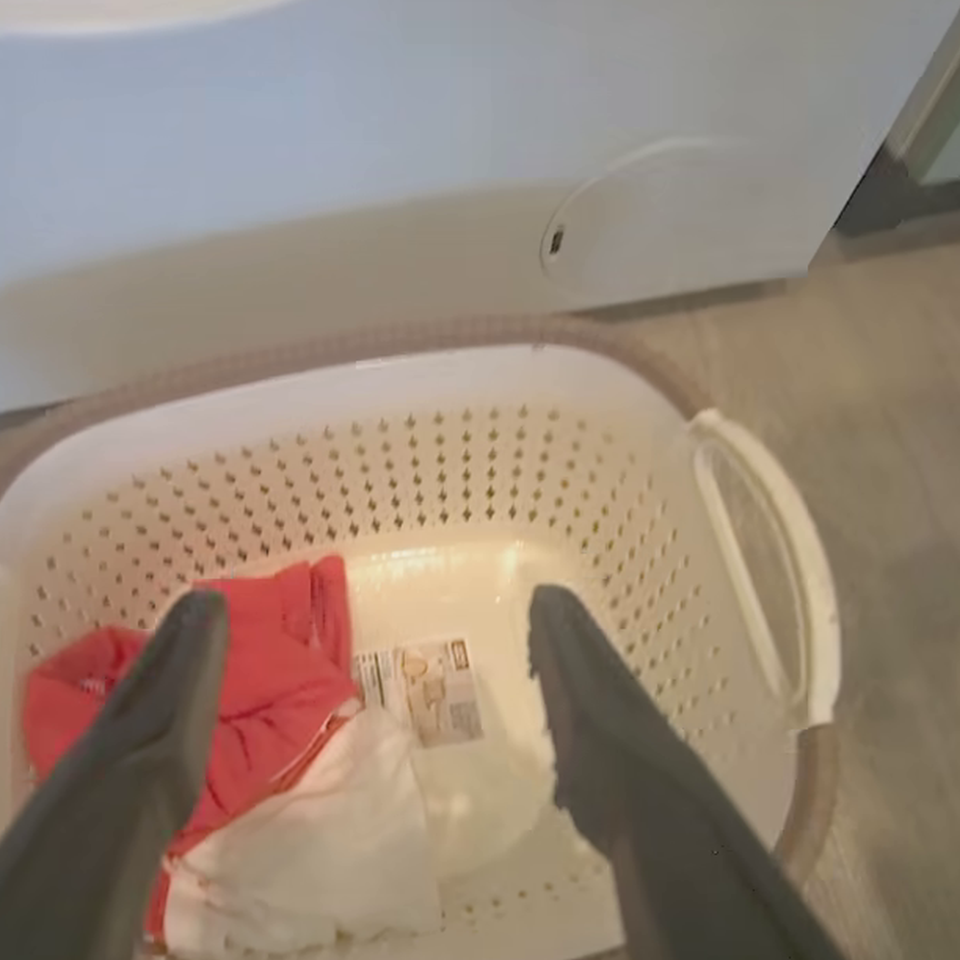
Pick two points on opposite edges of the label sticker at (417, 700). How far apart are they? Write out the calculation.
Physical size ≈ 5.0 cm
Edges: (408, 645), (425, 747)
Size in pixels = √((425 - 408)² + (747 - 645)²) = 103 px
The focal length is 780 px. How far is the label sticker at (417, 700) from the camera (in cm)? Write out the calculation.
Distance = focal length · physical size / size in pixels = 780 · 5.0 / 103 = 37.9 cm
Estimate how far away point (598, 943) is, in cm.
23.3
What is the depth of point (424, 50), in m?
0.279
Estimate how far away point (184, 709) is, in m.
0.086
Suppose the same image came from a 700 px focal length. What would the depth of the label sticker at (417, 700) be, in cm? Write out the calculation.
Distance = focal length · physical size / size in pixels = 700 · 5.0 / 103 = 34.0 cm
